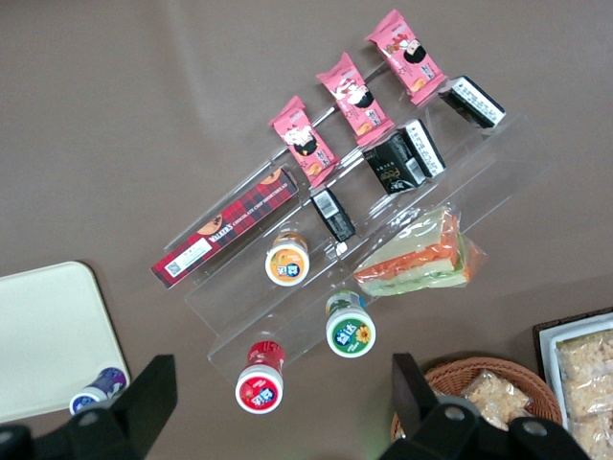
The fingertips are 473 mm off the table.
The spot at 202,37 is 0 mm above the table.
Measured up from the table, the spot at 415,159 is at 132 mm.
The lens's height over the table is 615 mm.
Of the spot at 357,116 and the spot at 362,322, the spot at 357,116 is lower.
